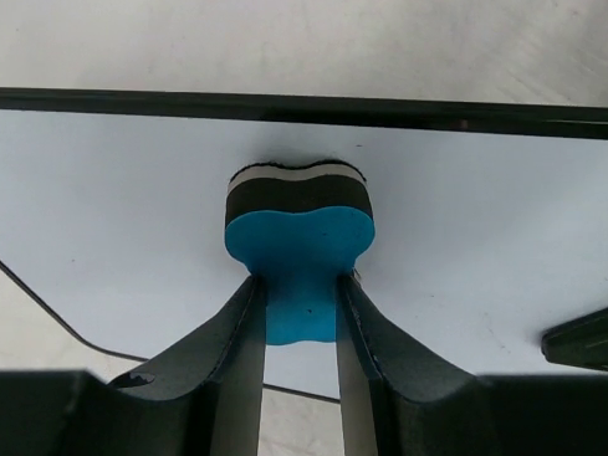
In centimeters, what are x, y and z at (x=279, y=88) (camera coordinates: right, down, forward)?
(-1.5, -8.2, 28.7)

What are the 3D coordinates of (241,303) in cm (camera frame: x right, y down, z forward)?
(-1.5, 1.8, 11.6)

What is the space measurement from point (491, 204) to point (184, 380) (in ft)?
0.309

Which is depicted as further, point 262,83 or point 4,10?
point 4,10

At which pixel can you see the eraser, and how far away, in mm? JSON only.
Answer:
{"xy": [299, 240], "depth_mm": 128}

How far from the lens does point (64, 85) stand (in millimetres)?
336

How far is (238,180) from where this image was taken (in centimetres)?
13.6

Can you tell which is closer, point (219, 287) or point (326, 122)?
point (326, 122)

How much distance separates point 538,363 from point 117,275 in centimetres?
18.9

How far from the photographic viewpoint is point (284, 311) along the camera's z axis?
0.148 metres

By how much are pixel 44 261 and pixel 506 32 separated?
0.260 m

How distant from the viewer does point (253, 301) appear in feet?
0.388

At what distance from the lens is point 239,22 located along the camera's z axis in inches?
11.40

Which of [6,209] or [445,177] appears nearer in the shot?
[445,177]

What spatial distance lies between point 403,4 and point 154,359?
240 mm

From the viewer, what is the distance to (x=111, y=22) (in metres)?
0.317

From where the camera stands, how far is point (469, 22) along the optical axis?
25.2 cm

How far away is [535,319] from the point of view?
0.165 m
